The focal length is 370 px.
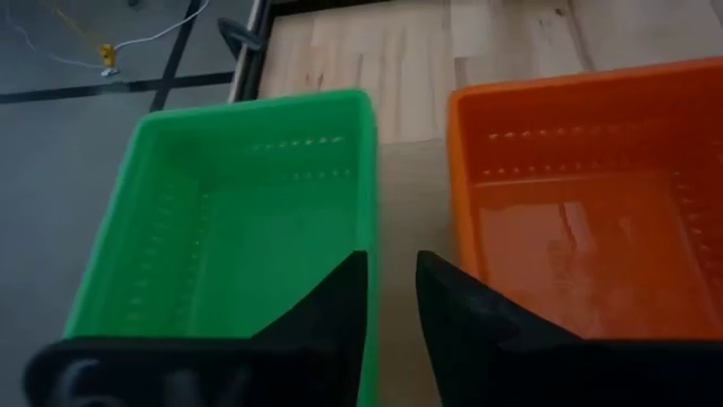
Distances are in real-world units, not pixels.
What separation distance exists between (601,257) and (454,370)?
12.7cm

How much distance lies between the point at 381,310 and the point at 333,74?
0.348 meters

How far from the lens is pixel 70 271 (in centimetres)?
140.7

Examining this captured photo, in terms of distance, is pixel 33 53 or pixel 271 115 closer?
pixel 271 115

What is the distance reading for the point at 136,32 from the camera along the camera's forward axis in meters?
2.057

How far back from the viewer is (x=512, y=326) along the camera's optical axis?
64mm

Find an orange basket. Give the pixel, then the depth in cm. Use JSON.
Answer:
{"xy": [588, 215], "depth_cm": 17.4}

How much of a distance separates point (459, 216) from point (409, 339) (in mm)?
77

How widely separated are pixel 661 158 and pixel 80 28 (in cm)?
291.0

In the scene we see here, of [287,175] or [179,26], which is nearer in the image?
[287,175]

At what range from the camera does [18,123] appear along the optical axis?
1.891 metres

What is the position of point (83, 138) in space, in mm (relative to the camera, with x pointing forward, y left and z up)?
(1749, 1358, 331)

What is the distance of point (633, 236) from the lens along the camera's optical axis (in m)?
0.166

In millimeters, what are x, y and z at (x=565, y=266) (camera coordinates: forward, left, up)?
(168, -93, -27)

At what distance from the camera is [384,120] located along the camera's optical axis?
40.8 centimetres

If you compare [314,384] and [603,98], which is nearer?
[314,384]

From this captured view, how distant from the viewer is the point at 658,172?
0.170 m

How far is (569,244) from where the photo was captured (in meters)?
0.171
